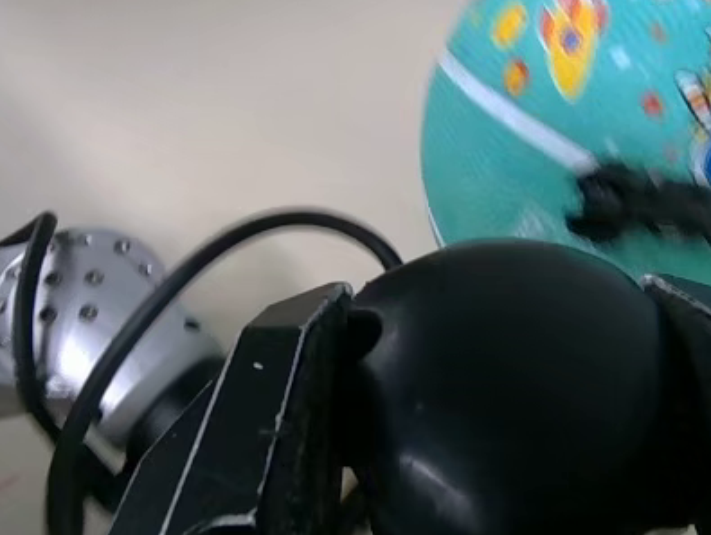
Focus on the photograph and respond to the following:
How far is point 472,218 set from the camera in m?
0.221

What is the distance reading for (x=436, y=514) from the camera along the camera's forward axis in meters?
0.071

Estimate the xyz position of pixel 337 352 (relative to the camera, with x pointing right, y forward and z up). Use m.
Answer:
(-0.002, 0.088, -0.010)

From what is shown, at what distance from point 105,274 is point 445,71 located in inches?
5.26

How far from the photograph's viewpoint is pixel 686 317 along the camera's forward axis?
8.0cm

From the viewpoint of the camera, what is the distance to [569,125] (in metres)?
0.193

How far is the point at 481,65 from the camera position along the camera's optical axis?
22.1 centimetres

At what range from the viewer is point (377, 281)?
9.8 centimetres

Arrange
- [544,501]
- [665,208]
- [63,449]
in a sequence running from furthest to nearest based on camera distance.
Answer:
1. [63,449]
2. [665,208]
3. [544,501]

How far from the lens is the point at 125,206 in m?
0.411

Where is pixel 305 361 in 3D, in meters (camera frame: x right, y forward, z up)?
(-0.005, 0.075, -0.010)

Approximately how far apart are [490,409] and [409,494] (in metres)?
0.012

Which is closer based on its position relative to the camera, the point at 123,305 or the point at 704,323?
the point at 704,323

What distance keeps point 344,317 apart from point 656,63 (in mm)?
133

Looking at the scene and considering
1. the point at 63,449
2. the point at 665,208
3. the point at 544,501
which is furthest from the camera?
the point at 63,449

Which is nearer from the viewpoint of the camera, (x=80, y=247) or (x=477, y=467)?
(x=477, y=467)

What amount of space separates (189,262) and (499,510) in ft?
0.527

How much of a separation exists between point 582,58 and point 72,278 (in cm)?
17.5

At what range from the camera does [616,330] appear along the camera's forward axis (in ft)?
0.263

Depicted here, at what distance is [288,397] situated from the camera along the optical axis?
0.224 ft

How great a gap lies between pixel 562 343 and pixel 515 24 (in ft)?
0.521

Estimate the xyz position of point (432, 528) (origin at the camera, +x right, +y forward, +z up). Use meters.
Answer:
(0.008, 0.071, -0.026)

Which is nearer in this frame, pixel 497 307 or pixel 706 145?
pixel 497 307
